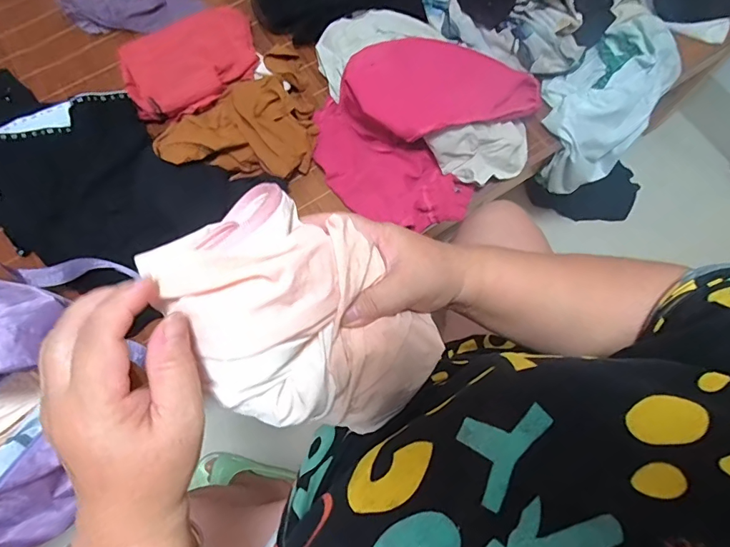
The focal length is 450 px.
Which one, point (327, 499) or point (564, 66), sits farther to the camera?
point (564, 66)

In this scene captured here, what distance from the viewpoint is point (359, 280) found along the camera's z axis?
0.29 metres

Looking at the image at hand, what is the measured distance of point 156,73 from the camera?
0.80 metres

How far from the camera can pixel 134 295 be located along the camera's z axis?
23.0cm

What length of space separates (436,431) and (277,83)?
0.65 metres

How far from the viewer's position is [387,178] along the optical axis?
708 millimetres

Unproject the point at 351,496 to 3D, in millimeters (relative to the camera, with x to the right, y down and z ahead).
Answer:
(-8, 131, 262)

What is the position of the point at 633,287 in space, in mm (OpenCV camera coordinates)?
(198, 10, 329)

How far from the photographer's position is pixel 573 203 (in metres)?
1.22

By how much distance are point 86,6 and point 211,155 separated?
0.48 m

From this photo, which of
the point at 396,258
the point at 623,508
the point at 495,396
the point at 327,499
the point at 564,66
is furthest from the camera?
the point at 564,66

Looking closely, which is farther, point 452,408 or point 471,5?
point 471,5

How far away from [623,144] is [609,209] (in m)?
0.43

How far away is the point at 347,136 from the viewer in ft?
2.49

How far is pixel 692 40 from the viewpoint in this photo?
0.84 meters

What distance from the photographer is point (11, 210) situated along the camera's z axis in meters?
0.72

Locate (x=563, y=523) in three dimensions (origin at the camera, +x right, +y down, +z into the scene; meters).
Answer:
(0.082, 0.104, 0.185)

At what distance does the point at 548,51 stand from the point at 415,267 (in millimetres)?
662

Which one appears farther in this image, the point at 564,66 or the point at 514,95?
the point at 564,66

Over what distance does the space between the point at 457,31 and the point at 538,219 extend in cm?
59.5

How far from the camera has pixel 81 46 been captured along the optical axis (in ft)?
2.88

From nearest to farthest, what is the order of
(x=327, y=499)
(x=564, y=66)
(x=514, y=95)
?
(x=327, y=499) → (x=514, y=95) → (x=564, y=66)

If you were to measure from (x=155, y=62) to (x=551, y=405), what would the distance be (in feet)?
2.90
